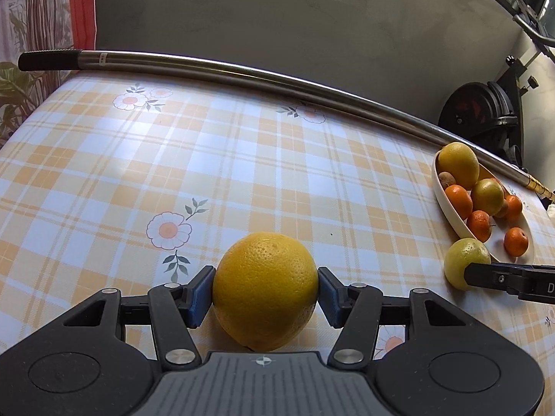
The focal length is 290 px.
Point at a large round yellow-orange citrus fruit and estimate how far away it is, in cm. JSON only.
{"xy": [265, 292], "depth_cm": 11.5}
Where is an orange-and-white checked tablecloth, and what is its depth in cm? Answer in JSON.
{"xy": [231, 160], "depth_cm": 24.8}
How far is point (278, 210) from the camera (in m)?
0.223
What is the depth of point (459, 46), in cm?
103.6
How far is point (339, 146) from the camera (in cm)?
30.3
